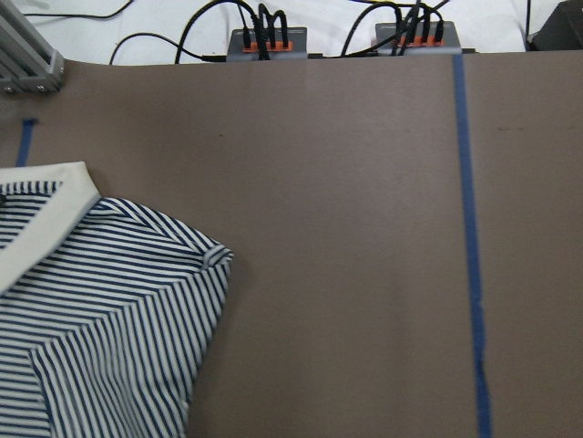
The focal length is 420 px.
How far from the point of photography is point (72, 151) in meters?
0.393

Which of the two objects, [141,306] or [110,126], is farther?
[110,126]

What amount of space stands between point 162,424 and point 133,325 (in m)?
0.079

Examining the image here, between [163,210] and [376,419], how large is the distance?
24.2 centimetres

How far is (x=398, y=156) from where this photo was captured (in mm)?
368

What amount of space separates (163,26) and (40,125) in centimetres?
23.6

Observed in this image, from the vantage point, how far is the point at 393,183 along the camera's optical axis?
0.361m

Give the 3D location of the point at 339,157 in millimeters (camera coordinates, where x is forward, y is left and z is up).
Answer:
(372, -41, 53)

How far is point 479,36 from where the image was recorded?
1.666 feet

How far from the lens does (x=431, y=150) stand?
36.8 cm

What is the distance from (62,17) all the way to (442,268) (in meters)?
0.583

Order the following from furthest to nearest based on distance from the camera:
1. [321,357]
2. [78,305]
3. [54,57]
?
[54,57] → [78,305] → [321,357]

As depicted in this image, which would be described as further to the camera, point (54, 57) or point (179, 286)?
point (54, 57)

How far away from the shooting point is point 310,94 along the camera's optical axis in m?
0.391

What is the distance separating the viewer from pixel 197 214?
367mm

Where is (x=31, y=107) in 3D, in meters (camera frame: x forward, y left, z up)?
(0.406, 0.253, 0.107)

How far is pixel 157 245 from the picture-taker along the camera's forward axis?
1.165 feet

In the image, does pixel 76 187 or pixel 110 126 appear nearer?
pixel 76 187

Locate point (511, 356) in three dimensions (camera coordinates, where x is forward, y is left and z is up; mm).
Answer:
(316, -165, -104)

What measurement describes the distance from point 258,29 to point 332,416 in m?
0.401

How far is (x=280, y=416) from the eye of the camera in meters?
0.316

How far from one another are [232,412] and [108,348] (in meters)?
0.111

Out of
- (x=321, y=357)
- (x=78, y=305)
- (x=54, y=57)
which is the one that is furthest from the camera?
(x=54, y=57)
